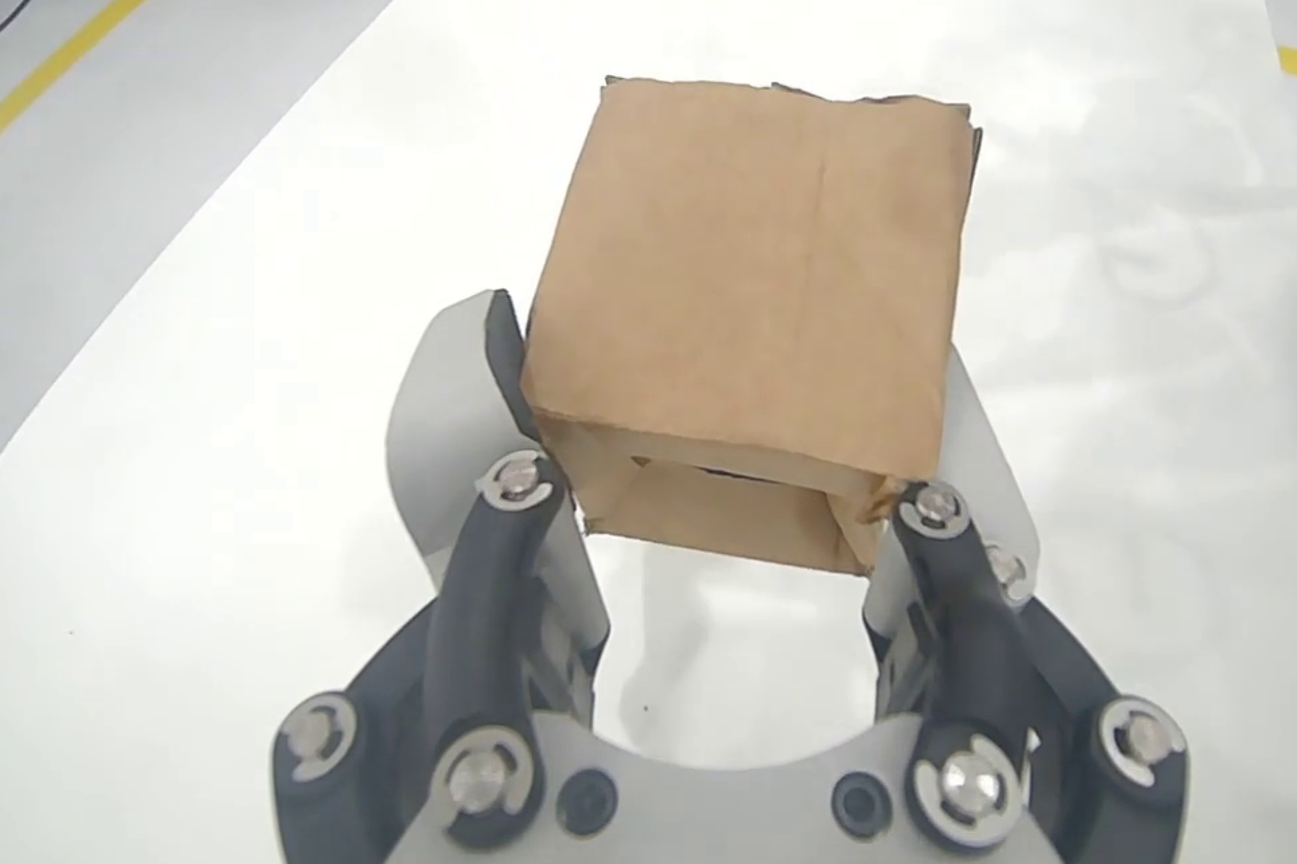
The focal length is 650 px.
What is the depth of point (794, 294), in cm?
11.0
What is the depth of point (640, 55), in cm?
40.3
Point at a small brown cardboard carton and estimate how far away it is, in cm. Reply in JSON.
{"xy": [743, 311], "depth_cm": 10.9}
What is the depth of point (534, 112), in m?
0.376
